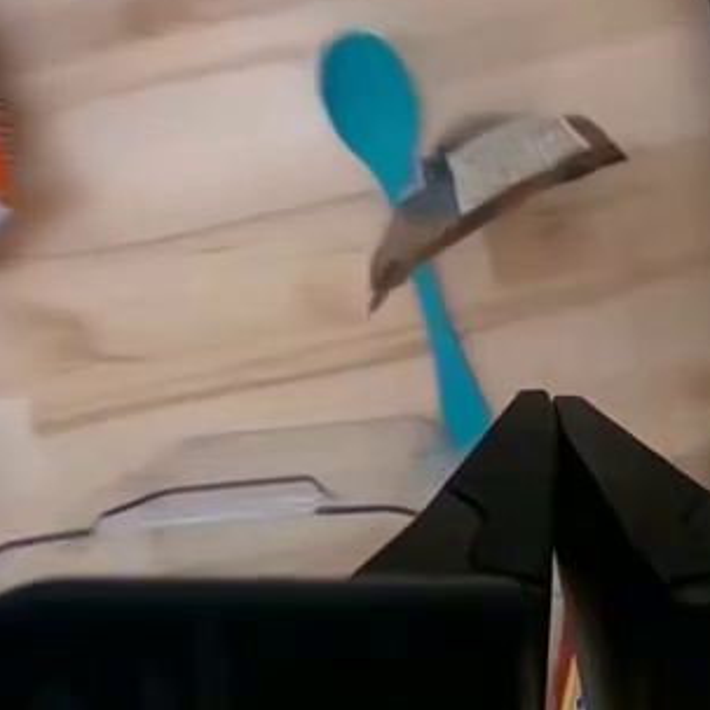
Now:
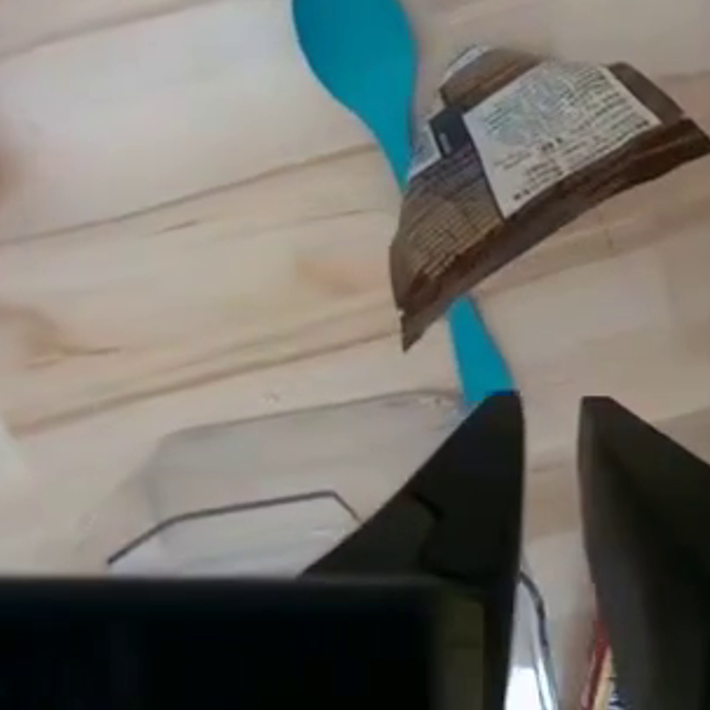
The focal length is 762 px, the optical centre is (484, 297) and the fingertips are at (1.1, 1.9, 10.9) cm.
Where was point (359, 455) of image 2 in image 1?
[345, 471]
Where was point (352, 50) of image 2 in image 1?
[367, 111]
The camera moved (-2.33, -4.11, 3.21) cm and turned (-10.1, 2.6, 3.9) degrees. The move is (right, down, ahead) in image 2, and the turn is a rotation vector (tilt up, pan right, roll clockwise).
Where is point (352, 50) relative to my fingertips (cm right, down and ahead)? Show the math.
Match in image 1: (367, 111)
Lens distortion: small
With the camera's turn undone = (367, 111) rotated by (10.1, -2.6, -3.9) degrees = (305, -31)
Disparity in y = -31 − 50 = -81 px
Pixels from centre = -31 − 297 = -328 px
Depth = (focal length × move down − pixels from centre × move ahead) / disparity = (762 × (-4.11) − (-328) × 3.21) / (-81) = (-3131.82 − (-1052.88)) / (-81) = -2078.94 / (-81) = 25.7 cm
Right of the camera = (x − centre x) × depth / focal length = (352 − 484) × 25.7 / 762 = -4.5 cm
Down from the camera = (y − centre y) × depth / focal length = (50 − 297) × 25.7 / 762 = -8.3 cm
From the fingertips = (right, down, depth) − fingertips = (-4.5, -8.3, 25.7) − (1.1, 1.9, 10.9) = (-5.6, -10.2, 14.8) cm
Would the fingertips close on that exact spot? no
